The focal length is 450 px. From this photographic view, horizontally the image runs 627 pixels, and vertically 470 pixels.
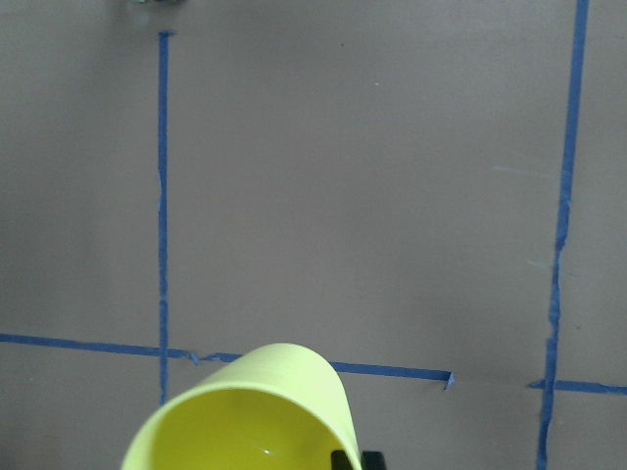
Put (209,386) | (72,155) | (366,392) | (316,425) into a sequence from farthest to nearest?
(72,155), (366,392), (316,425), (209,386)

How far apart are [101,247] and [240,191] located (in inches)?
6.78

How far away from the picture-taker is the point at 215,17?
0.462m

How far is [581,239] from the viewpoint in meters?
0.421

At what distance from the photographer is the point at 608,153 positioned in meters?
0.412

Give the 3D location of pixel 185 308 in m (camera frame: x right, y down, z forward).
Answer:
(-0.139, 0.082, 0.490)

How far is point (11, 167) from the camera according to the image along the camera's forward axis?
51.3 cm

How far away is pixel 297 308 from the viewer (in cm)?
47.0

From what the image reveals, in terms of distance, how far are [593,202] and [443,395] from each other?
0.232 metres

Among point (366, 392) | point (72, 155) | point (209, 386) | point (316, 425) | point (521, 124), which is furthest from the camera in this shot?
point (72, 155)

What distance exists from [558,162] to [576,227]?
63 millimetres

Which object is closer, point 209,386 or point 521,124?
point 209,386

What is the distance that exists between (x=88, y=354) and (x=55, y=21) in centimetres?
37.1

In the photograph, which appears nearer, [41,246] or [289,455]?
[289,455]

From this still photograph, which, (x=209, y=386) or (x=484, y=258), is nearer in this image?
(x=209, y=386)

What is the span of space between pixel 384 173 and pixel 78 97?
34.1cm

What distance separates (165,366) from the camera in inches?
19.60

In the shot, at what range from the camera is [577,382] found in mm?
430

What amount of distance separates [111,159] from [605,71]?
1.628ft

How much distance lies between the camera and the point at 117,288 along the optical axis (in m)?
0.501

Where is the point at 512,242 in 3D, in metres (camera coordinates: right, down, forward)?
(0.188, 0.008, 0.431)

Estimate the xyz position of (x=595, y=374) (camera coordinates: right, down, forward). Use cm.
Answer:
(26.5, 13.4, 42.7)

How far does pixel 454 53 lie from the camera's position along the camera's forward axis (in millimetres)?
428
